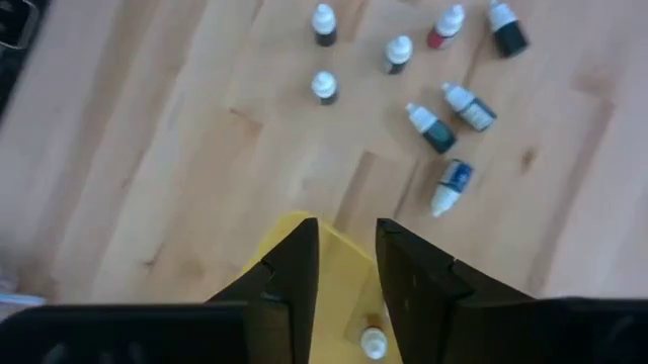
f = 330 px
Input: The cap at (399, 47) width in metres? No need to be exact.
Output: about 0.02 m
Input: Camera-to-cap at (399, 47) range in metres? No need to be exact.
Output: about 0.24 m
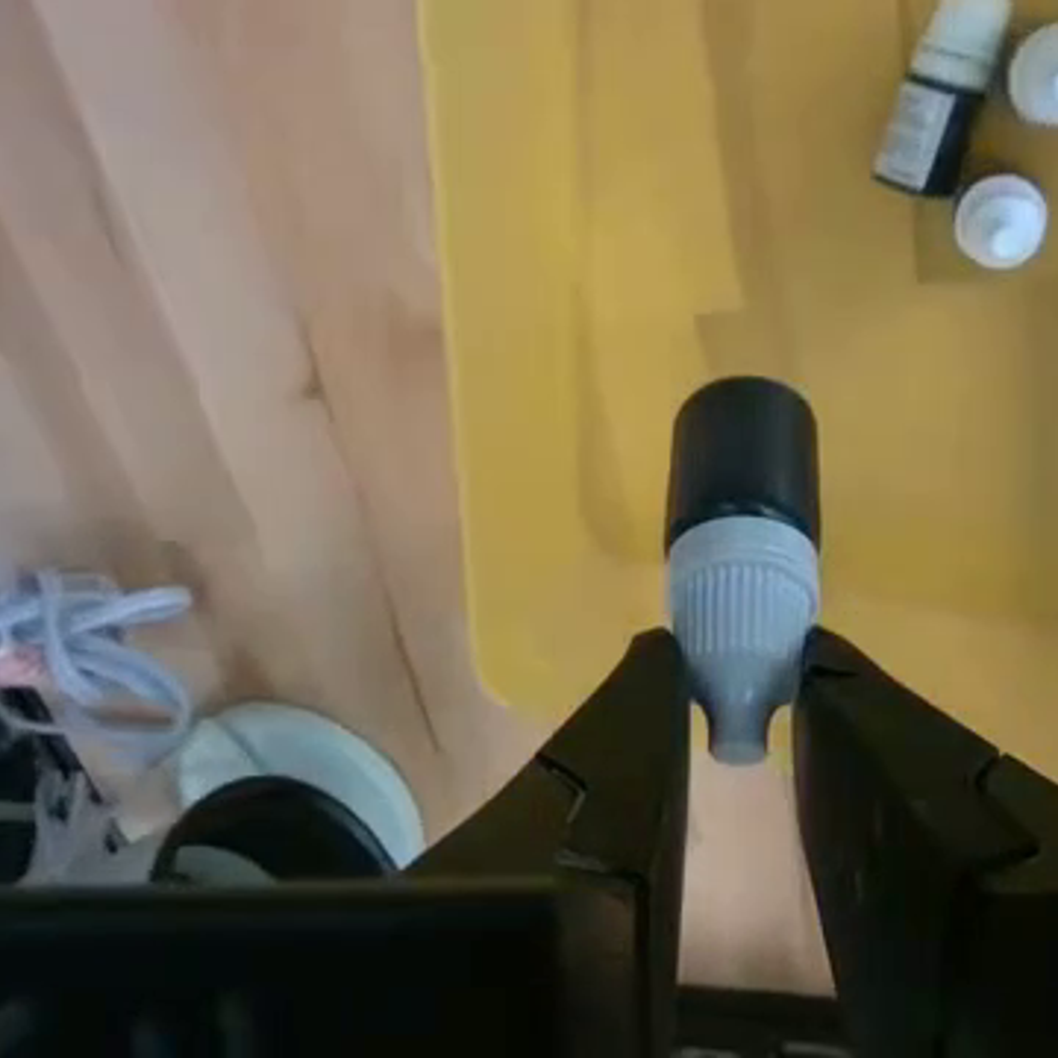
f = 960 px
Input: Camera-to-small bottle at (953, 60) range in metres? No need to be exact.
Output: about 0.19 m
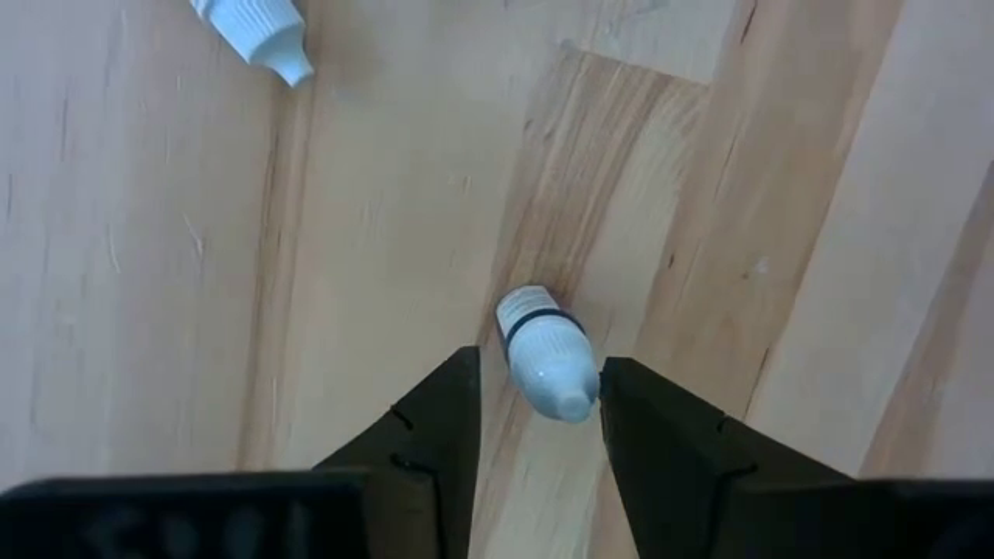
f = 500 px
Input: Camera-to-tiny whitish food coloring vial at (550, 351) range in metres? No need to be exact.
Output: about 0.10 m
